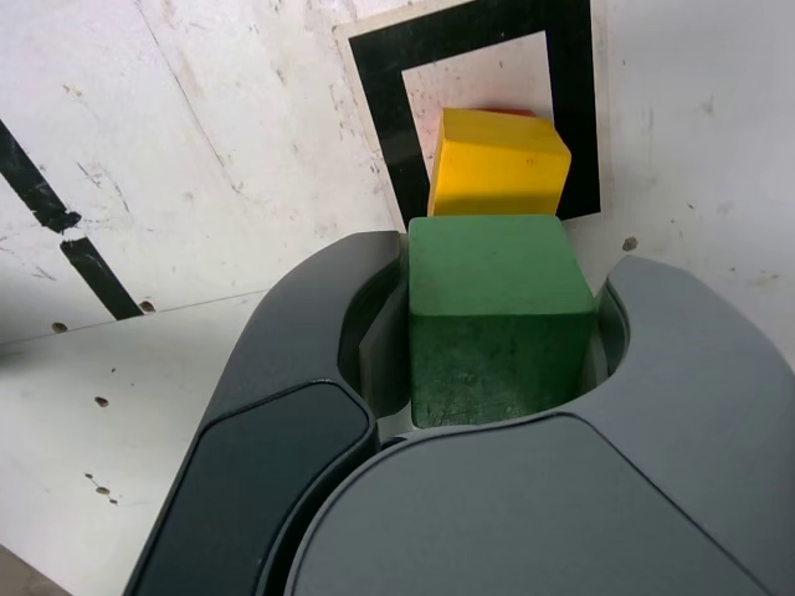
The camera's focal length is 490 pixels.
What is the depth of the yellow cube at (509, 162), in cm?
14.9
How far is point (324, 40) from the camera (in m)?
0.20
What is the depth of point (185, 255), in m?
0.27
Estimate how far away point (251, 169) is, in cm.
23.7
